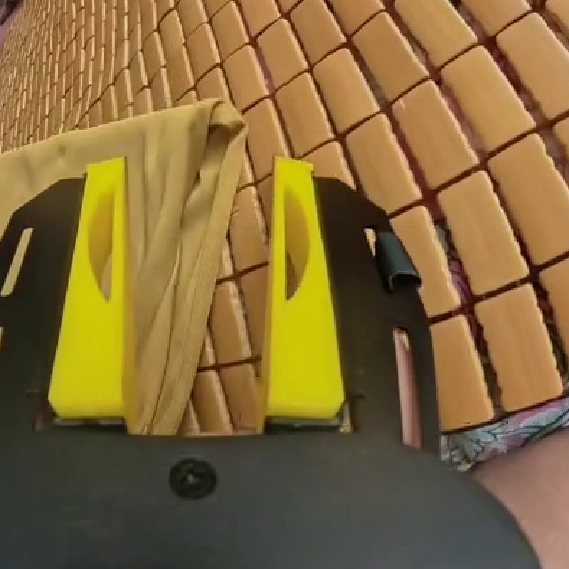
(1) Estimate depth: the spot at pixel 552,144. (in inches) Reply in plain English.
Solution: Maybe 4.3 in.
(2) Can you tell how far the spot at pixel 43,487 is from the camera? (in inches) Reply in plain English.
Solution: Its depth is about 1.8 in.
(3) Quick one: depth of the spot at pixel 513,190? (in inches) Reply in plain English.
Solution: Estimated at 4.6 in.
